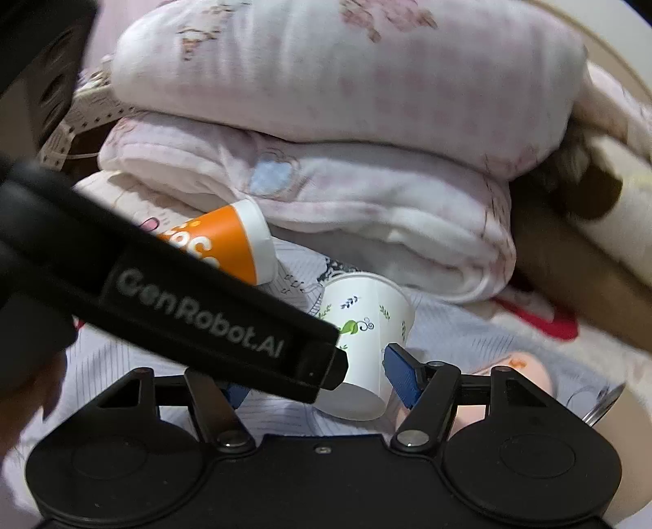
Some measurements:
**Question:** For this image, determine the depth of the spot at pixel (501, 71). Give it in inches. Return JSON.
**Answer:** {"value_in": 6.3}

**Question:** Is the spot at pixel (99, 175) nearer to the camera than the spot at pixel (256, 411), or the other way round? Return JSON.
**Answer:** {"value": "spot at pixel (256, 411)"}

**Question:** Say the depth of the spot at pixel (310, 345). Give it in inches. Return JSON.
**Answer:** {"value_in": 2.9}

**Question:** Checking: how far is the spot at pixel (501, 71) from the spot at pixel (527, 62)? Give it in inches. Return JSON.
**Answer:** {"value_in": 1.1}

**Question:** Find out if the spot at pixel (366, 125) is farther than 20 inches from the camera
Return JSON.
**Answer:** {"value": false}

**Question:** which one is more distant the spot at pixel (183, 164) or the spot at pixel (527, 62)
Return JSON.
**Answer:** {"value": "spot at pixel (183, 164)"}

